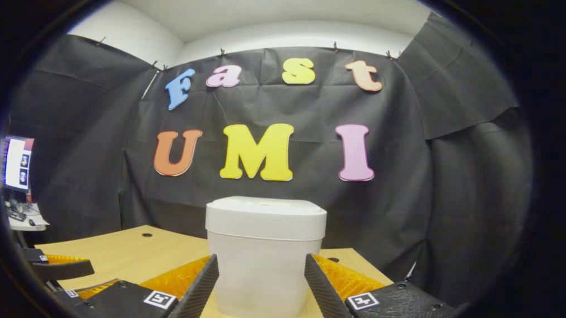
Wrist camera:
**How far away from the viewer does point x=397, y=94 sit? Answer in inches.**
around 32.0 inches

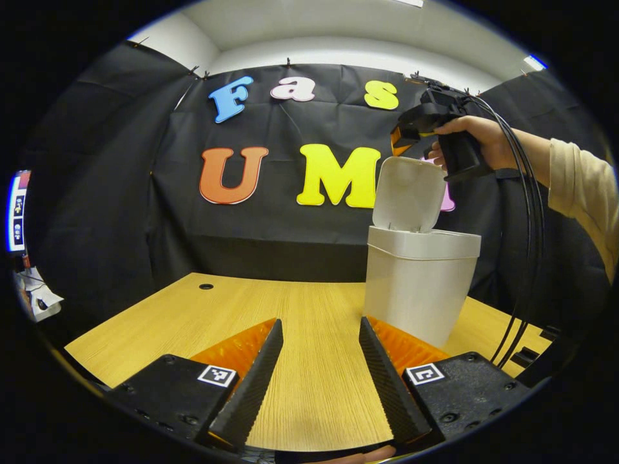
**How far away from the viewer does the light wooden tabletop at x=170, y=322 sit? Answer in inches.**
around 14.0 inches

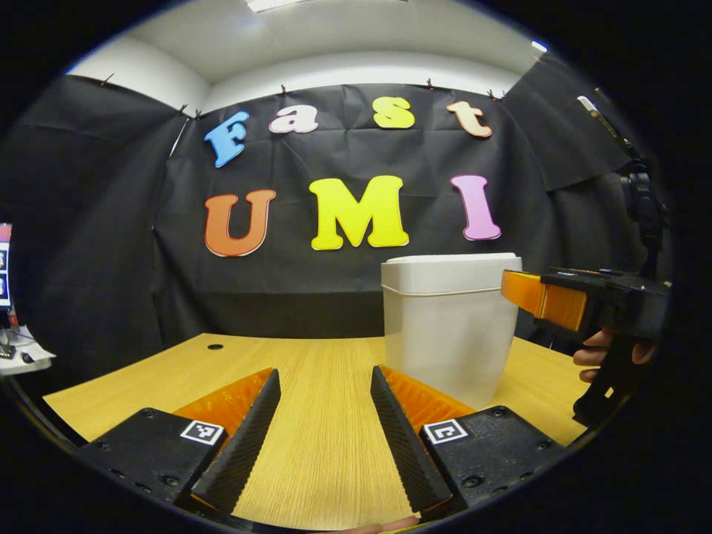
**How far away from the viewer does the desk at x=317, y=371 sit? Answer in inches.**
around 18.6 inches

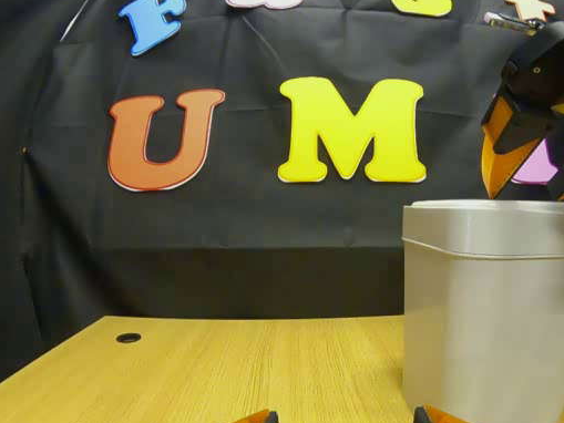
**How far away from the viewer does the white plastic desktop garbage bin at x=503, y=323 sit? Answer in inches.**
around 8.9 inches

